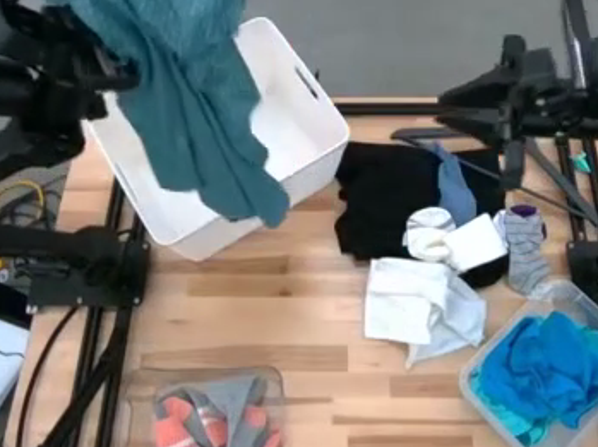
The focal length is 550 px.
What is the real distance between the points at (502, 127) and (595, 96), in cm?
9.6
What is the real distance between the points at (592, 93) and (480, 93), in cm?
12.2
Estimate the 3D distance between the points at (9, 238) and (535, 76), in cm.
74.1
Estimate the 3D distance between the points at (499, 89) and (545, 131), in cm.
7.2
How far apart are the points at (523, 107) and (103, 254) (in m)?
0.692
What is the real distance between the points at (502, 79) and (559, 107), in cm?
9.6
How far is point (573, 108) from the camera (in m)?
0.580
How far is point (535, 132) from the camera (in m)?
0.602
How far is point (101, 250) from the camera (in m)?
0.893
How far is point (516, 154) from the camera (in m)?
0.556
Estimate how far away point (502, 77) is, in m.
0.618
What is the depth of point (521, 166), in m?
0.554
